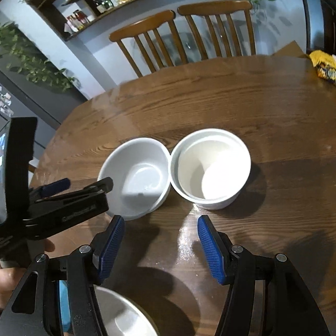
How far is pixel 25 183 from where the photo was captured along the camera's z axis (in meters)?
0.088

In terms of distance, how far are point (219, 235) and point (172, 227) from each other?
115 mm

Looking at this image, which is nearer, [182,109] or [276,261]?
[276,261]

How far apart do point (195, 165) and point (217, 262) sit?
0.126 metres

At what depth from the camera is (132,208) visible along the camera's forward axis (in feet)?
0.722

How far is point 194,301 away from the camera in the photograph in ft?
0.468

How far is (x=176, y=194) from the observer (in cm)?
21.9

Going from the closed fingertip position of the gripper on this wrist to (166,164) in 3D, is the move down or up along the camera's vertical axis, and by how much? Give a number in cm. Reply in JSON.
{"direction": "up", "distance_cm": 4.8}

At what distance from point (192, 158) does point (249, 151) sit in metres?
0.094

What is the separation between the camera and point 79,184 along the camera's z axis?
0.308m

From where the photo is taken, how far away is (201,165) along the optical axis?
0.190 metres

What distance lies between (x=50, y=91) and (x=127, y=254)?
1.346 m

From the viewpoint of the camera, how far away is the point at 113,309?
155 millimetres

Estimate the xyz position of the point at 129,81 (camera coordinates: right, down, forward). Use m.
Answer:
(-0.115, -0.271, 0.438)

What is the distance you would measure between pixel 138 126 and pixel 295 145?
29.1 centimetres

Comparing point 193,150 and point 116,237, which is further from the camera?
point 193,150

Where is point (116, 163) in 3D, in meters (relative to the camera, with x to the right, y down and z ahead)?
(-0.080, -0.008, 0.238)

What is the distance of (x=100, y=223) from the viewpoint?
24.4 cm

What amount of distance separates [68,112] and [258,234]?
4.808ft

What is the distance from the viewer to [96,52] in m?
0.975

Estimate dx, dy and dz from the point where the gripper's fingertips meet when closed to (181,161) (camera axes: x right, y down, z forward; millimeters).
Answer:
(19, -51, 52)

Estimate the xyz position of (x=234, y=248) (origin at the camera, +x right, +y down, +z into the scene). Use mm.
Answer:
(38, 46, 77)

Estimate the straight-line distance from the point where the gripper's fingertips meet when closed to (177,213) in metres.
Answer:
0.083

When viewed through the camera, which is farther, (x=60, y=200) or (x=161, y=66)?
(x=161, y=66)

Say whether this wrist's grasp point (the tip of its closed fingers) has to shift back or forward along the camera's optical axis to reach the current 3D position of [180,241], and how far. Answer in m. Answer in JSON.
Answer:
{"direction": "forward", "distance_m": 0.061}

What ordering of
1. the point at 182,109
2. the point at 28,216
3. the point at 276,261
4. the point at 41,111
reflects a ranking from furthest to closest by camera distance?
the point at 41,111 → the point at 182,109 → the point at 28,216 → the point at 276,261

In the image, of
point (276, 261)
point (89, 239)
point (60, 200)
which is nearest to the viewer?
point (276, 261)
